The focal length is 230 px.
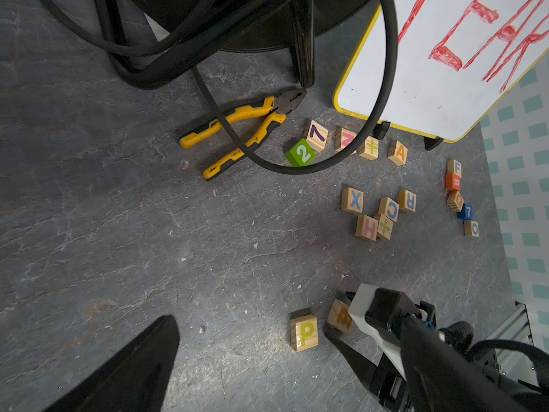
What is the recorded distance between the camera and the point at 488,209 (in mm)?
530

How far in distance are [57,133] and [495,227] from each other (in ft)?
2.648

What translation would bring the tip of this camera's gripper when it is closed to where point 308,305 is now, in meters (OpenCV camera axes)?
(0.038, 0.068, 0.193)

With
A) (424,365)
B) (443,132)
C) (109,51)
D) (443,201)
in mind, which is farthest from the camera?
(443,201)

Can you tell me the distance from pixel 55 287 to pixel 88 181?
0.083 m

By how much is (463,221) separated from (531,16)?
334 mm

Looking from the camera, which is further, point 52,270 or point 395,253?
point 395,253

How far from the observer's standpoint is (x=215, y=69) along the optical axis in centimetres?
26.9

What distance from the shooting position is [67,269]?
19.8 centimetres

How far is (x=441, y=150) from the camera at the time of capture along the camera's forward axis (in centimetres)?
46.4

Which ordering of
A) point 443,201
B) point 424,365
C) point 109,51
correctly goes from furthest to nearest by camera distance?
point 443,201, point 109,51, point 424,365

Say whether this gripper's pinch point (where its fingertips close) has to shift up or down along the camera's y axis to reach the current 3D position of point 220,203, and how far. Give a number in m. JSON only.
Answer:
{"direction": "up", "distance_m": 0.051}

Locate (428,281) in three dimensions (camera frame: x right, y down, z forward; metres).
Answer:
(0.277, 0.125, 0.399)

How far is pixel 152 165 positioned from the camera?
0.760 ft

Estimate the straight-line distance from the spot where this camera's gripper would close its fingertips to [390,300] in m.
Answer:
0.133

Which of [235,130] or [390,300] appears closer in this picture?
[390,300]

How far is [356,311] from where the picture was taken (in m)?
0.208

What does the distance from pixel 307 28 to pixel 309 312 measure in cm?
28.2

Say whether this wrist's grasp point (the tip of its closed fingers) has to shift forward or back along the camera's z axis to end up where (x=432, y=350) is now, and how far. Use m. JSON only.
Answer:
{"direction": "back", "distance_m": 0.024}

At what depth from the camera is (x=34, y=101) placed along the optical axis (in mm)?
199

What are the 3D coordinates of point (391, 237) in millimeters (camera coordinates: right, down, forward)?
(194, 48, 369)

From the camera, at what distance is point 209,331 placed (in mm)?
238

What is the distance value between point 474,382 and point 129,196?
0.253 m

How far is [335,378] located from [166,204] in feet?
0.934

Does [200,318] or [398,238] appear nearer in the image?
[200,318]

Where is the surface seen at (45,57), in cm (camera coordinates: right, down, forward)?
(-19.5, -11.9, 20.5)

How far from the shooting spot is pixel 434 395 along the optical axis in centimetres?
7.4
